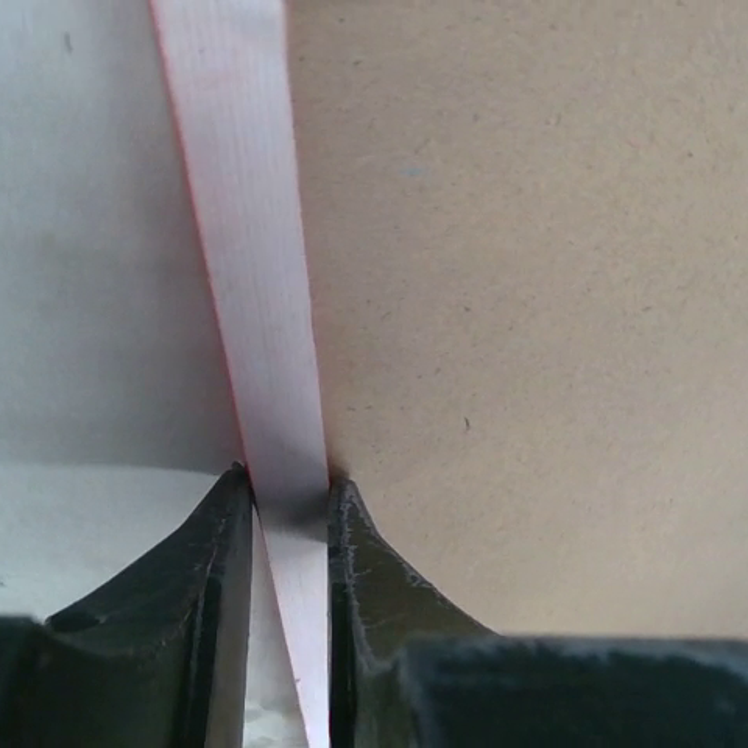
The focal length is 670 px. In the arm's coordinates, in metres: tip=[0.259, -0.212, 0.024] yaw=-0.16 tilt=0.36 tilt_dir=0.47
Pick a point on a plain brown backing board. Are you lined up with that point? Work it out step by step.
Plain brown backing board: at (642, 194)
Going straight down, the gripper lands at: (288, 475)
Error right in the picture: about 0.073 m
Error up in the picture: about 0.059 m
Picture right, in the arm's axes = (cos(yaw), sin(yaw)) = (cos(-0.16), sin(-0.16)) = (0.987, -0.159)
Picture up, in the arm's axes = (-sin(yaw), cos(yaw)) = (0.159, 0.987)
Move = error right * picture right + error up * picture up = 0.073 * (0.987, -0.159) + 0.059 * (0.159, 0.987) = (0.081, 0.047) m
Target = tip + move = (0.259, -0.212) + (0.081, 0.047) = (0.340, -0.165) m
Length of the move = sqrt(0.081^2 + 0.047^2) = 0.094 m
Lined up (within 0.02 m)? 0.094 >= 0.02, so no
